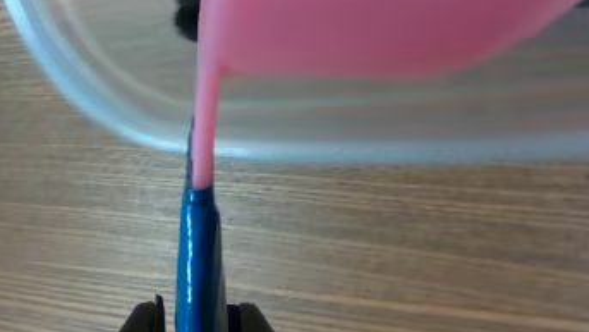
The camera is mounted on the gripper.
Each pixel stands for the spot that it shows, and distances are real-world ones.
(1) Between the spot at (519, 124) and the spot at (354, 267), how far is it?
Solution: about 7.8cm
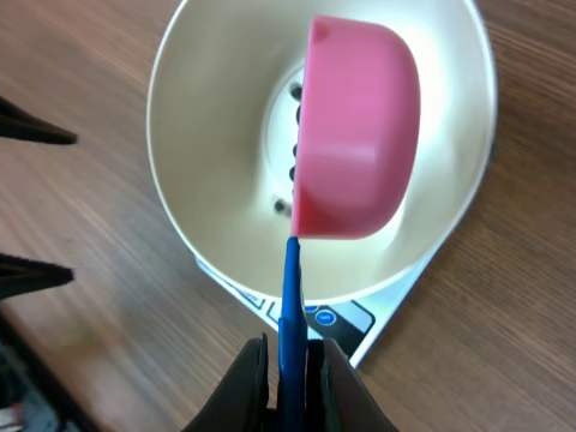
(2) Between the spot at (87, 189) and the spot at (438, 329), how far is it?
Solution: about 35.2cm
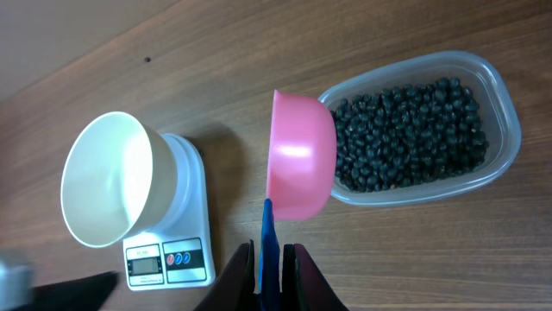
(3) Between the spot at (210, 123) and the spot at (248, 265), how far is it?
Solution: about 36.3cm
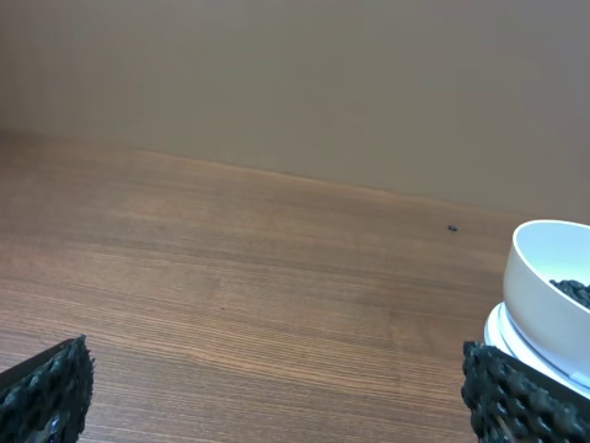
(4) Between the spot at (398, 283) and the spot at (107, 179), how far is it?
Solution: about 39.5cm
